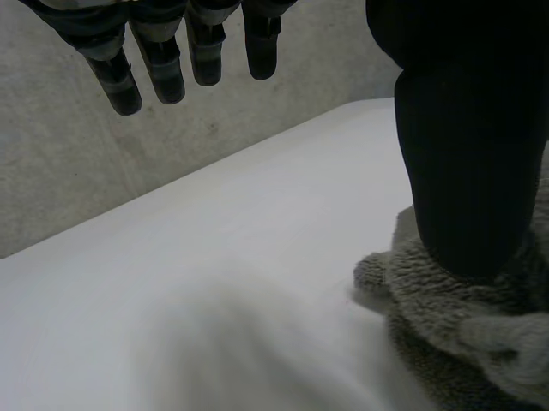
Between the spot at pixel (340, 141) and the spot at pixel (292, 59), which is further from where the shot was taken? spot at pixel (292, 59)
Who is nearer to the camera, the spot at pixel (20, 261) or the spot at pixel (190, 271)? spot at pixel (190, 271)
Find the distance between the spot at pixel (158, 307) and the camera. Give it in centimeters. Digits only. 33.2
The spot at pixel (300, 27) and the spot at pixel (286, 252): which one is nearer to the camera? spot at pixel (286, 252)
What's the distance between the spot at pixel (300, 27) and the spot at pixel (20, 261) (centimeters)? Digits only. 78.3
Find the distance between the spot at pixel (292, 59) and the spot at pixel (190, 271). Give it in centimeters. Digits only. 66.2
